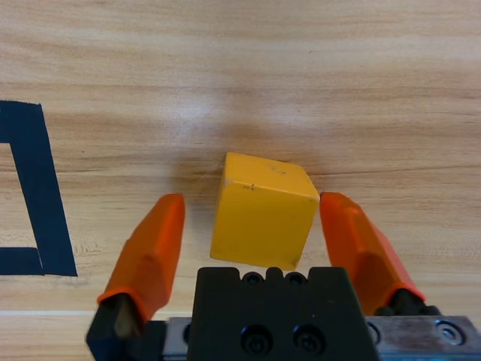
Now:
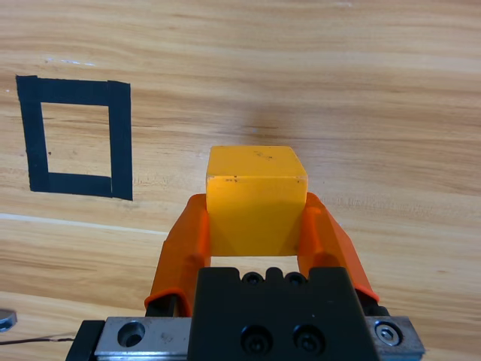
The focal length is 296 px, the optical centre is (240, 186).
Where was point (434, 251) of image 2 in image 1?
out of view
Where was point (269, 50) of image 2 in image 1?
[274, 39]
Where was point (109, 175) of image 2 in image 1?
[33, 245]
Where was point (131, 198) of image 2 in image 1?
[74, 274]
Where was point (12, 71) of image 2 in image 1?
out of view
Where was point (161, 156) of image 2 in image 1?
[111, 212]
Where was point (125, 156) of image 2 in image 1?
[53, 216]
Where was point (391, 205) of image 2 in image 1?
[445, 251]
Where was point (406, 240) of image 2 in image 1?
[461, 290]
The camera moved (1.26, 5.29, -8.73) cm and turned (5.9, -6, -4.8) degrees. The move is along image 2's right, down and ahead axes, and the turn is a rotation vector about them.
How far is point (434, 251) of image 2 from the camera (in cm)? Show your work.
In image 1: out of view, so can't triangulate
Estimated depth ≈ 25.5 cm
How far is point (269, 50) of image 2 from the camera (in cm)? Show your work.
In image 1: (274, 39)
Lens distortion: small
With the camera's turn undone = (274, 39) rotated by (-5.9, 6, 4.8) degrees = (314, 77)
Shift in x = 314 - 269 = 45 px
Pixels from centre = 314 - 240 = 74 px
Depth = (focal length · move right - pixels from centre · move ahead) / shift = (296 · 1.26 - 74 · (-8.73)) / 45 = (372.96 - (-646.02)) / 45 = 1018.98 / 45 = 22.6 cm
